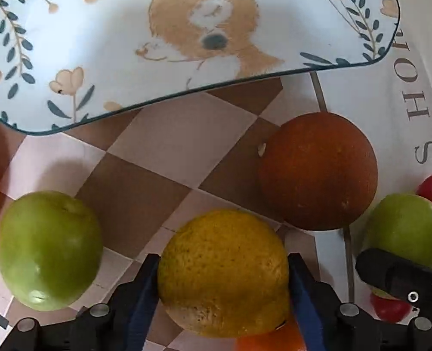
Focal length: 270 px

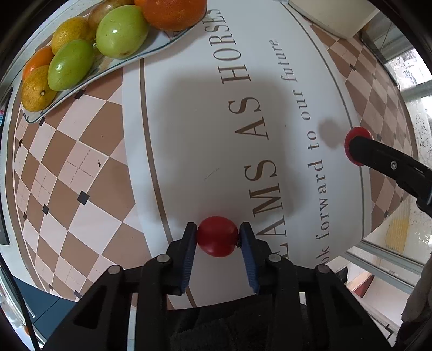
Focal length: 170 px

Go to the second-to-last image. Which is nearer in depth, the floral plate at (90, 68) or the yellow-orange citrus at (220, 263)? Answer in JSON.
{"value": "yellow-orange citrus"}
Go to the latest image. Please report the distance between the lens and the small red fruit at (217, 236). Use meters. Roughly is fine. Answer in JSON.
{"value_m": 0.11}
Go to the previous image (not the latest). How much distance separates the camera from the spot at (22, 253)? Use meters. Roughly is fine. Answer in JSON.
{"value_m": 0.08}
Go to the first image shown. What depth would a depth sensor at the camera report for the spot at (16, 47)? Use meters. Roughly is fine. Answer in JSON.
{"value_m": 0.11}
